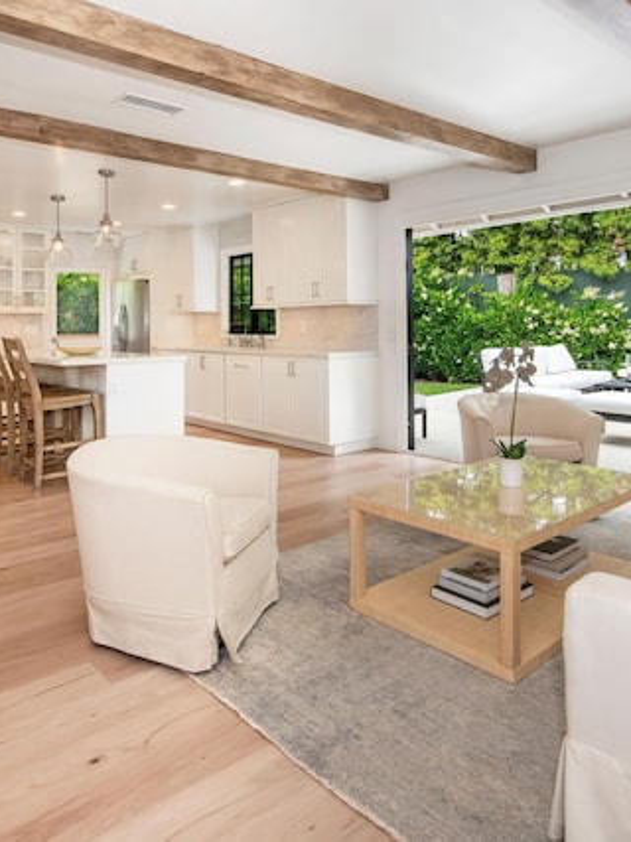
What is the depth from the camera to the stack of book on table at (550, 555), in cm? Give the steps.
Opposite edges: (525, 572), (585, 543)
Actual size across the view ~ 28.1 cm
Size in pixels = sqrt((585 - 525)**2 + (572 - 543)**2) = 67 px
Focal length ~ 690 px
Depth = focal length * actual size / size in pixels = 690 * 28.1 / 67 = 289.4 cm
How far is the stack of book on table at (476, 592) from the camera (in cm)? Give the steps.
Opposite edges: (446, 567), (523, 599)
Actual size across the view ~ 31.7 cm
Size in pixels = sqrt((523 - 446)**2 + (599 - 567)**2) = 83 px
Depth = focal length * actual size / size in pixels = 690 * 31.7 / 83 = 263.5 cm
